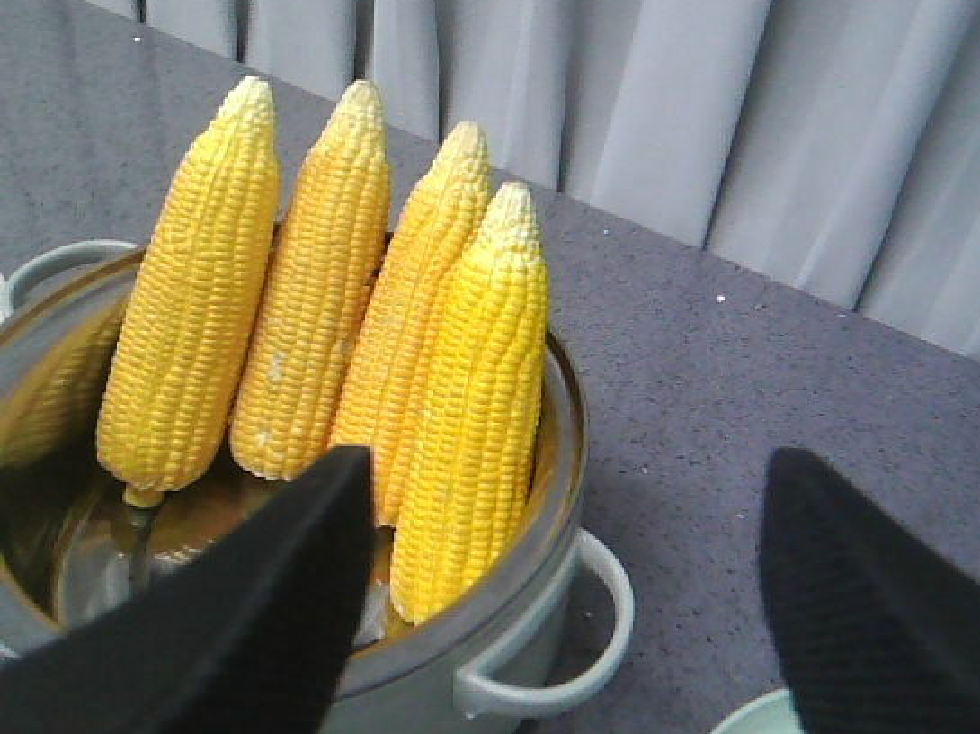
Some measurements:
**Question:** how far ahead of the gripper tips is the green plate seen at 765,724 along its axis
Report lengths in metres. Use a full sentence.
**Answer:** In the pointing direction, the distance still to close between the jaws and the green plate seen at 765,724 is 0.194 metres.

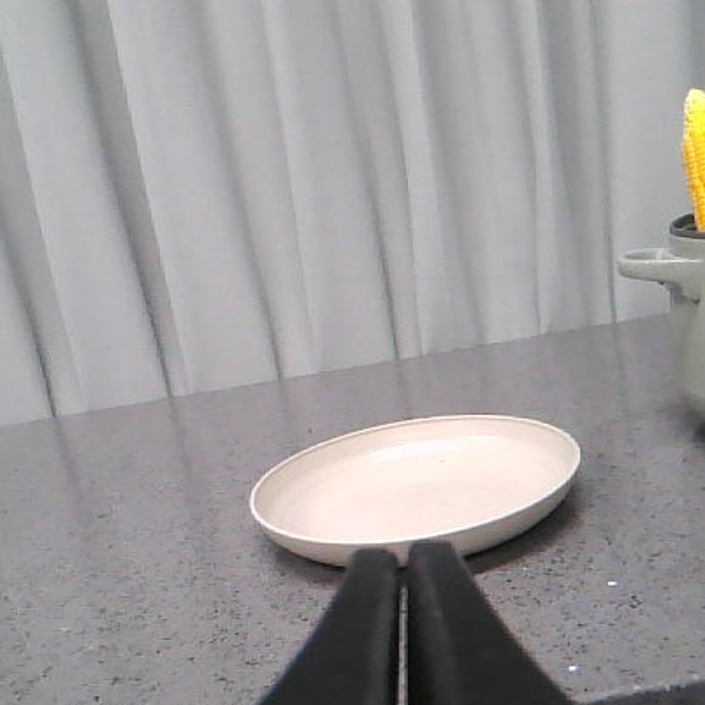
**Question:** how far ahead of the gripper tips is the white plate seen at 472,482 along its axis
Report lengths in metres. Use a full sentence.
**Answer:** In the pointing direction, the distance still to close between the jaws and the white plate seen at 472,482 is 0.380 metres.

